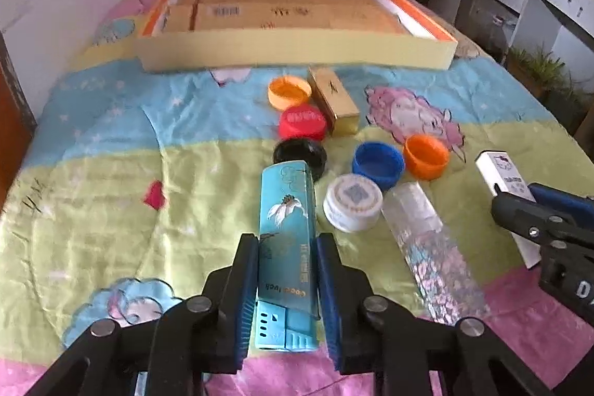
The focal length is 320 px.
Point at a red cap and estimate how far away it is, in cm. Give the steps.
Location: (299, 122)
Opposite edges: (279, 121), (326, 122)
Apparent span = √((326 - 279)² + (122 - 121)²) = 47 px
True span ≈ 2.9 cm
Depth = focal length × true span / apparent span = 320 × 2.9 / 47 = 19.7 cm
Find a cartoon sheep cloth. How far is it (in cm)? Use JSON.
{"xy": [400, 113], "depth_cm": 23.2}
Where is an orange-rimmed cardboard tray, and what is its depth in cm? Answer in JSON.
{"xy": [238, 18], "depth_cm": 31.8}
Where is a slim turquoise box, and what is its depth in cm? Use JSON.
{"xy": [287, 288], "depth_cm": 10.3}
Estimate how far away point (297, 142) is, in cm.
18.6
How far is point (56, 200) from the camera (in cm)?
15.0
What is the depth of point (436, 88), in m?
0.263
